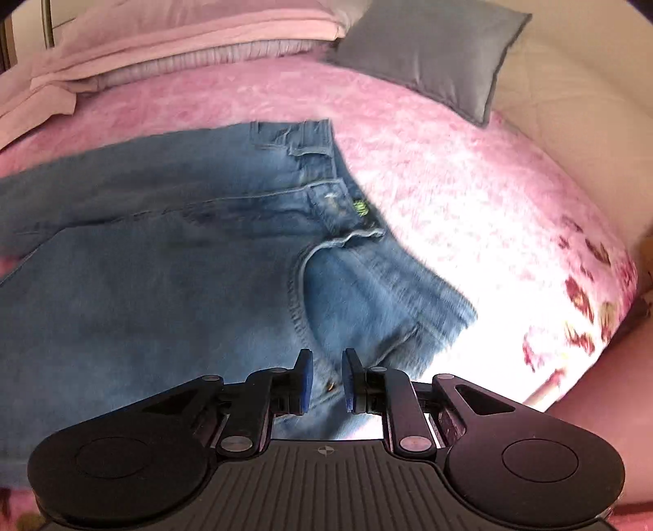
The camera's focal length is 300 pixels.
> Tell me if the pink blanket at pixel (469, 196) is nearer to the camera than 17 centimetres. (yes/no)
no
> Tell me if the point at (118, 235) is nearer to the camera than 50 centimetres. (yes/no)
yes
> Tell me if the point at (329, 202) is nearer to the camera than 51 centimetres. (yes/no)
yes
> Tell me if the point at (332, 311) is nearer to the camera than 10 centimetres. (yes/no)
no
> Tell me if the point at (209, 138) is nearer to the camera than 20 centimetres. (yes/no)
no
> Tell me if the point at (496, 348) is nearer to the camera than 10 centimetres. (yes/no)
no
